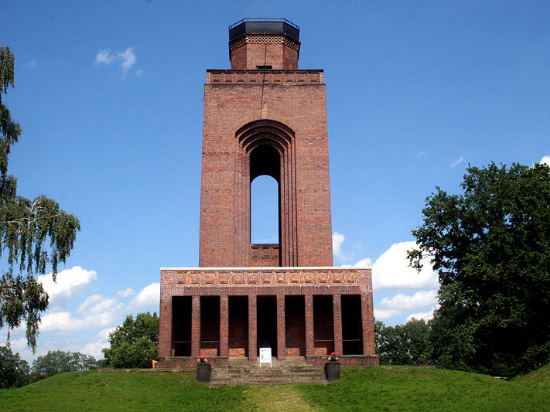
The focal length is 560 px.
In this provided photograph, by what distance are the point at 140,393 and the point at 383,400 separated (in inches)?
290

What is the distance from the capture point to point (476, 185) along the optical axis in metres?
30.5

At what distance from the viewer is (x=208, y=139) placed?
27183 millimetres

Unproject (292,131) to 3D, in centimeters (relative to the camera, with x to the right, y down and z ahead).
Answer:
(87, -364, 2768)

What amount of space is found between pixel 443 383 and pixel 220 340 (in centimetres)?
852

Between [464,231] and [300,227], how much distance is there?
9800 mm

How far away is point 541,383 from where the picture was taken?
2109 centimetres

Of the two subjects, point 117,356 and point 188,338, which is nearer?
point 188,338

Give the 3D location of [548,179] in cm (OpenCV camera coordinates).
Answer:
(1370, -132, 2849)

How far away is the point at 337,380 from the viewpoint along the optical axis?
62.0 ft

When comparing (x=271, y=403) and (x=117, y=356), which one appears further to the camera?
(x=117, y=356)

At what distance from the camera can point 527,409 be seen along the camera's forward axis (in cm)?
1472

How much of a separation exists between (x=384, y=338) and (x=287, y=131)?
1365 inches

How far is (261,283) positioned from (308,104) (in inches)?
388

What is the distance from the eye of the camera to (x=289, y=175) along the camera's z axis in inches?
1080

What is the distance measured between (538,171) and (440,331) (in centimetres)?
1143

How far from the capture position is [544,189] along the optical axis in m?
27.4

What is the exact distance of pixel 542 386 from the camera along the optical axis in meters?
19.5

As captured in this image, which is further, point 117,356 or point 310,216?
point 117,356

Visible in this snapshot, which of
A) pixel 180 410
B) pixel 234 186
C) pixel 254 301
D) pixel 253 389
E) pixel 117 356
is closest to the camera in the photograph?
pixel 180 410

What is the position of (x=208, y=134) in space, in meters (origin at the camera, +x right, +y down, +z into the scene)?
(-3.22, -3.48, 27.28)

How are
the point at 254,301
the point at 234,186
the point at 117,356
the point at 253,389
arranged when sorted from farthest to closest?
the point at 117,356, the point at 234,186, the point at 254,301, the point at 253,389

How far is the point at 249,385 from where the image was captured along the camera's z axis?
18.5 m
